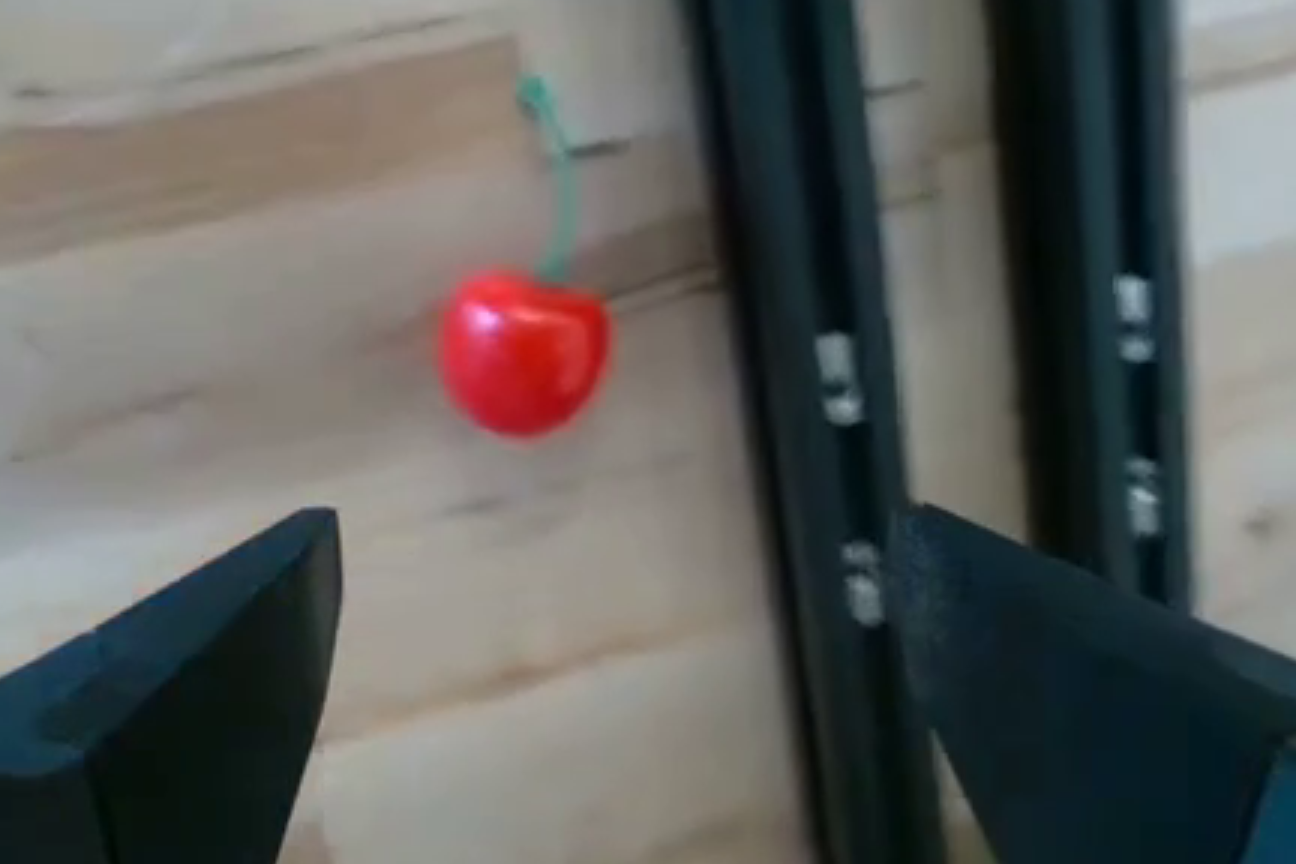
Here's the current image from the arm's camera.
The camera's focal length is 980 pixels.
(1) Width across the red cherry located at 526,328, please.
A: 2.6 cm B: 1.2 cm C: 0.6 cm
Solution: A
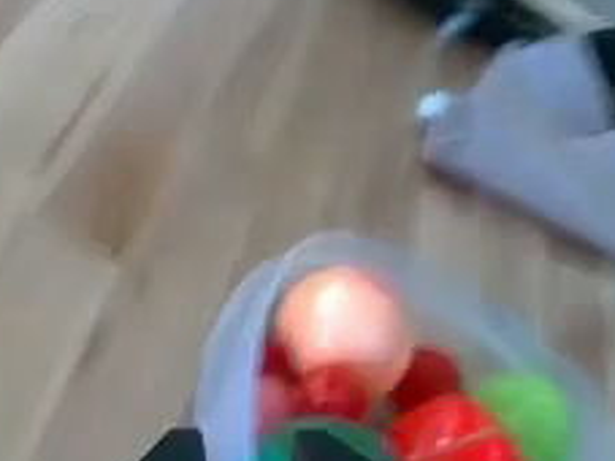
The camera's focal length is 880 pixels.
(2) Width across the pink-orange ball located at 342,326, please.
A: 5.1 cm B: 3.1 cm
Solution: A
